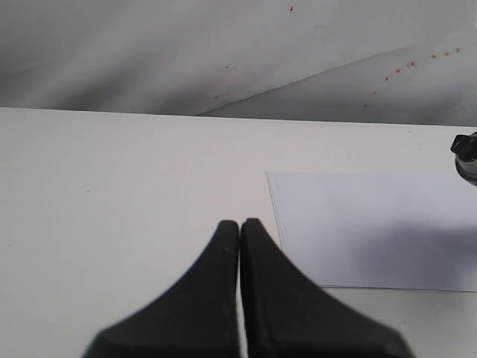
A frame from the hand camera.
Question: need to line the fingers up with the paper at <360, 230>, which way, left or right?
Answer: right

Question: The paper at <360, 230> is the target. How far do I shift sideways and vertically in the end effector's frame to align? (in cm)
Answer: right 14.5 / down 15.9

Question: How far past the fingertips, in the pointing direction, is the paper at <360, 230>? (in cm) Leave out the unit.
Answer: 28.4

